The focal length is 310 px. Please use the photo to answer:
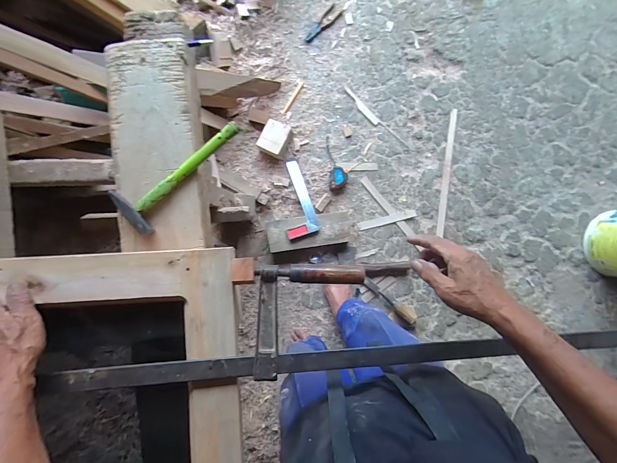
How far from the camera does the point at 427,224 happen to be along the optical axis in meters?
1.23

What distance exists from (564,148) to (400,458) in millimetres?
1404

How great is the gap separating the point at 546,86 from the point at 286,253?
3.966 feet

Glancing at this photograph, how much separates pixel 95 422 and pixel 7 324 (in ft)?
2.43

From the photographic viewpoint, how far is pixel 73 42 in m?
1.04

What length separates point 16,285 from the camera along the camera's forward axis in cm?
42.6

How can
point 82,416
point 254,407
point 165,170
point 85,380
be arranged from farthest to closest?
point 254,407, point 82,416, point 165,170, point 85,380

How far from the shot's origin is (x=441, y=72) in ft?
4.08

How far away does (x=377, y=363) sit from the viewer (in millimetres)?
468

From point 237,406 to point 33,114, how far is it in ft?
2.99

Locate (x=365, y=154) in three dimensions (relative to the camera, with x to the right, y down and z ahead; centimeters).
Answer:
(22.6, -30.6, 124.1)

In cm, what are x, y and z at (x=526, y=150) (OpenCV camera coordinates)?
(86.4, -31.9, 124.2)

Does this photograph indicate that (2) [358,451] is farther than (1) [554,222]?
No

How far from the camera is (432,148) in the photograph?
1.24m

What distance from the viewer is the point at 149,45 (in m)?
0.54

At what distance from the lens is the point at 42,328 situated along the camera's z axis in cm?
41.5

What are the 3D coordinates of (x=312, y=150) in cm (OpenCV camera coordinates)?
(1.6, -31.9, 123.7)

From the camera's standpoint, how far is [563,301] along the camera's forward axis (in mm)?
1230

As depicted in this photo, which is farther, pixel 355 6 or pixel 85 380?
pixel 355 6

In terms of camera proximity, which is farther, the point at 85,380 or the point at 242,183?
the point at 242,183

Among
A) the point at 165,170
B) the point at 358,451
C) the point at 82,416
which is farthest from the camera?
the point at 82,416

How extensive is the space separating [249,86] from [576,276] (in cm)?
143.9

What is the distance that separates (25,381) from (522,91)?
1.63 metres
